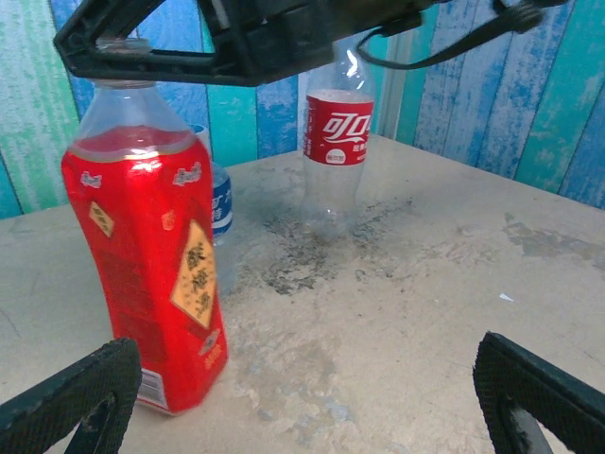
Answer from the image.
Question: With scissors working down from the picture's top, which of the cola bottle at pixel (341, 85) or the red-wrapped bottle at pixel (137, 174) do they reach first?
Answer: The cola bottle

Question: Sorting the cola bottle at pixel (341, 85) and the red-wrapped bottle at pixel (137, 174) by pixel row counted from the top, largest first, which ends up first in the list: the red-wrapped bottle at pixel (137, 174) or the cola bottle at pixel (341, 85)?
Answer: The red-wrapped bottle

Question: Which direction, right or left from the camera's perspective, does the red-wrapped bottle at pixel (137, 174) travel if someone pushes it directly toward the cola bottle at pixel (341, 85)?
Answer: Right

Question: With only the camera's flash lighting them and equally reflective surfaces, which should I tell someone will look dimmer, the cola bottle at pixel (341, 85) or the red-wrapped bottle at pixel (137, 174)?
Answer: The cola bottle

Question: If the red-wrapped bottle at pixel (137, 174) were spun around to face directly toward the cola bottle at pixel (341, 85), which side of the picture would it be facing, left or right?
Answer: Right

